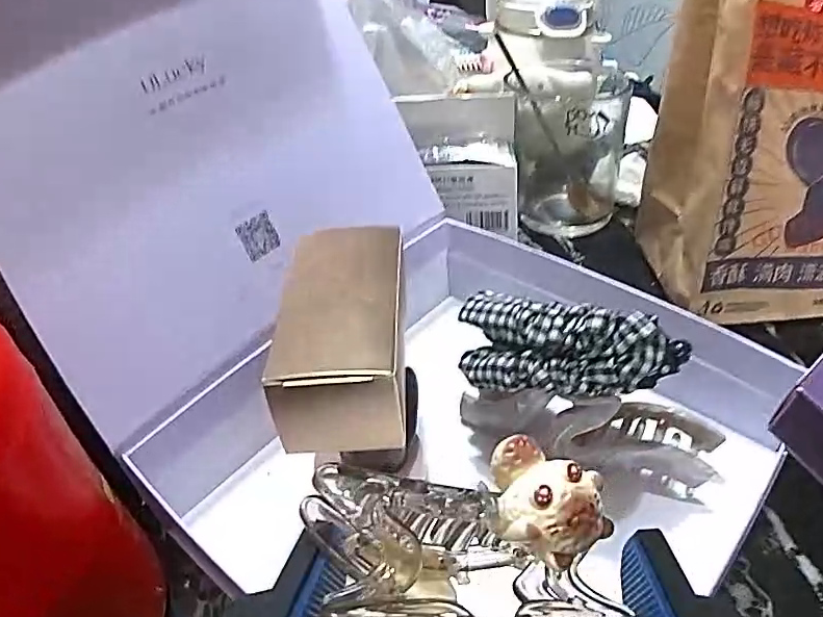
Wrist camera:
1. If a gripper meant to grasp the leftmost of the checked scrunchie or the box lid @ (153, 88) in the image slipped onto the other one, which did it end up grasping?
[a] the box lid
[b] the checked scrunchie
b
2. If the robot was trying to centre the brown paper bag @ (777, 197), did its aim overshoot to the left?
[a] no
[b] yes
b
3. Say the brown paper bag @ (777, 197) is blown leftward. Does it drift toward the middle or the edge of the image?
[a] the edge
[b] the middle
b
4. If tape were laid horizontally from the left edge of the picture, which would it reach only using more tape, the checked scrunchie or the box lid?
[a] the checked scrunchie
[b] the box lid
a
